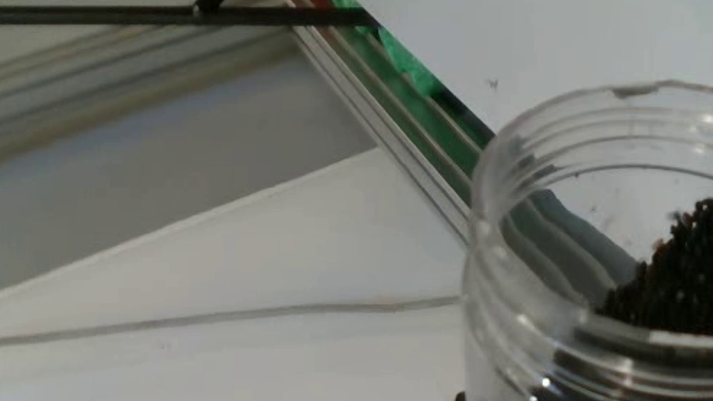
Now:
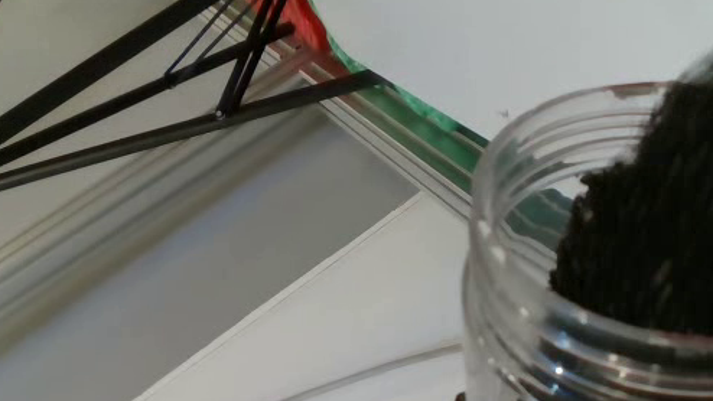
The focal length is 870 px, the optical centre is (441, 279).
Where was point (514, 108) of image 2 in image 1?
[505, 82]
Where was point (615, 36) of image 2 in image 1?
[637, 33]
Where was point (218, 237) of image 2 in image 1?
[159, 138]
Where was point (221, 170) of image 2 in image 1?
[178, 72]
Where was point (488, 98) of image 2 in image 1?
[483, 67]
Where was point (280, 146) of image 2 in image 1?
[245, 64]
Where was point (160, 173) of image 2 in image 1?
[114, 57]
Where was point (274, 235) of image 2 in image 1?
[218, 152]
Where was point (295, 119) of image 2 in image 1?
[266, 41]
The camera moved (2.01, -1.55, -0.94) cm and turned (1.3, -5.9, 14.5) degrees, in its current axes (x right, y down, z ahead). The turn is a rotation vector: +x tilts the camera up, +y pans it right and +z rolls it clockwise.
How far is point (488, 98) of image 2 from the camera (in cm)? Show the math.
Same point in image 1: (483, 67)
Lens distortion: small
Without the rotation = (483, 67) rotated by (-1.3, 5.9, -14.5) degrees = (520, 71)
Shift in x = 520 - 488 = 32 px
Pixels from centre = 520 - 441 = 79 px
Depth = (focal length * move right - pixels from centre * move ahead) / shift = (870 * 2.01 - 79 * (-0.94)) / 32 = (1748.7 - (-74.26)) / 32 = 1822.96 / 32 = 57.0 cm
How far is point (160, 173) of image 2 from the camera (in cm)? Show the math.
Same point in image 1: (114, 57)
Lens distortion: small
Without the rotation = (114, 57) rotated by (-1.3, 5.9, -14.5) degrees = (173, 159)
Shift in y = 159 - 173 = -14 px
Pixels from centre = 159 - 279 = -120 px
Depth = (focal length * move down - pixels from centre * move ahead) / shift = (870 * (-1.55) - (-120) * (-0.94)) / (-14) = (-1348.5 - 112.8) / (-14) = -1461.3 / (-14) = 104.4 cm
